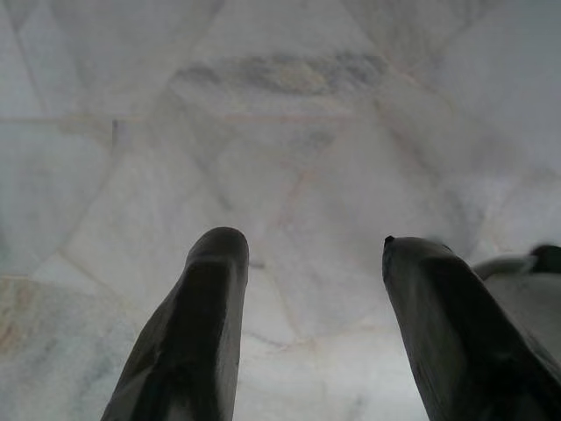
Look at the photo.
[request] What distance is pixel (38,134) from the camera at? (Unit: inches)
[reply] 29.1 in
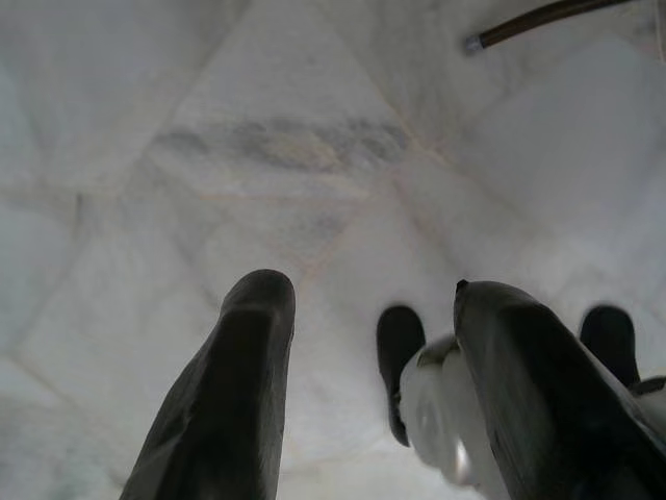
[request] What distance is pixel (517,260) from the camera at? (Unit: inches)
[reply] 24.8 in
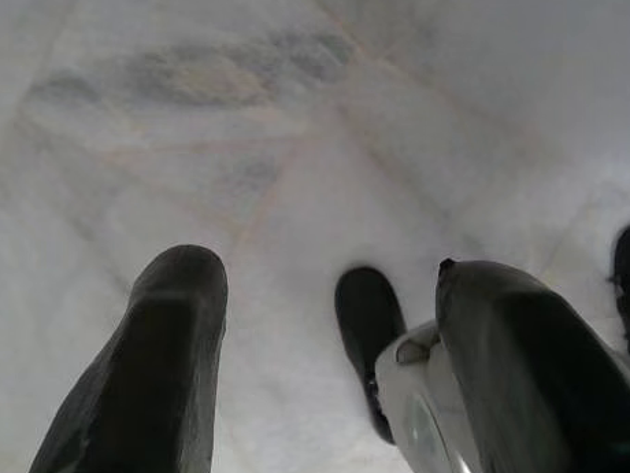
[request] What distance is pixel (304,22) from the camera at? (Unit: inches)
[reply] 25.3 in
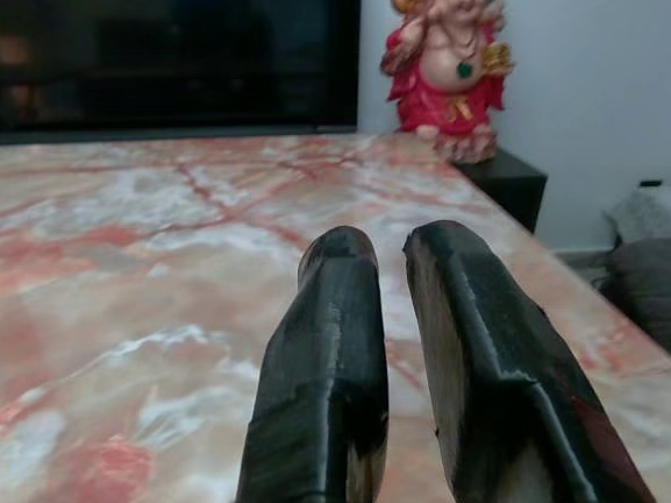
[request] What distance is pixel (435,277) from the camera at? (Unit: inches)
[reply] 3.2 in
